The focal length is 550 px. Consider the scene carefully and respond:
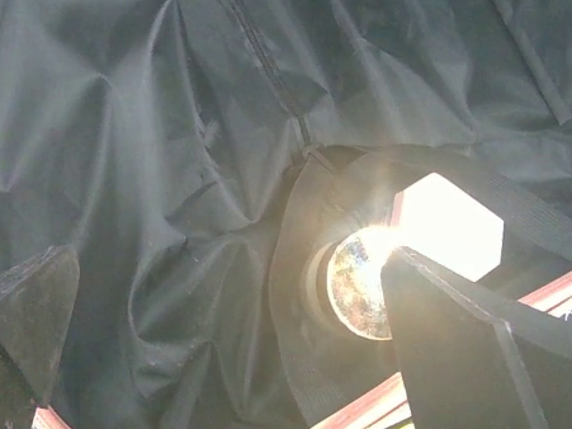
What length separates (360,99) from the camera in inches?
15.04

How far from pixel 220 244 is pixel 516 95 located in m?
0.239

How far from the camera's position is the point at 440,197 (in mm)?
323

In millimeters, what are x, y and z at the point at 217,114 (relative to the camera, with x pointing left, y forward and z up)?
(44, 345, 63)

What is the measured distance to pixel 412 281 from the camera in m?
0.126

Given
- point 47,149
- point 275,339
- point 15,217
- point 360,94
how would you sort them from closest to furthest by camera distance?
point 15,217 < point 47,149 < point 275,339 < point 360,94

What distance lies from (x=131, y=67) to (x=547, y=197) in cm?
28.6

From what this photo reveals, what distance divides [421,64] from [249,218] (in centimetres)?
18.1

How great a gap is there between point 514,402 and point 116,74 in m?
0.278

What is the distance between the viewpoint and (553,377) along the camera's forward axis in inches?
2.90

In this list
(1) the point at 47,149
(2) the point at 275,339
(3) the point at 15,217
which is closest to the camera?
(3) the point at 15,217

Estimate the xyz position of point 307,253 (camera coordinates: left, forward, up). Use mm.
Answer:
(-11, 308, -21)

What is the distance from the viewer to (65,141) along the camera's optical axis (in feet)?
0.882

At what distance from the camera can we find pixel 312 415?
0.246 m

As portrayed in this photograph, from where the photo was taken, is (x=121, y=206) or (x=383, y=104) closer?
(x=121, y=206)

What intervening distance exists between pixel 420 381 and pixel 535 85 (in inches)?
12.97

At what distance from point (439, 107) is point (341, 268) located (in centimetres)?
17.8

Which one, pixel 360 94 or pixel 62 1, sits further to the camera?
pixel 360 94

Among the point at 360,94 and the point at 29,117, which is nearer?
the point at 29,117

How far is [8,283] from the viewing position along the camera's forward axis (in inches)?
4.19

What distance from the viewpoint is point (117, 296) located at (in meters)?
0.296

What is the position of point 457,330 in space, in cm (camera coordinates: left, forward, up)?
(-3.0, 10.3, -2.1)

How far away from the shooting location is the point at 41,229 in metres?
0.244
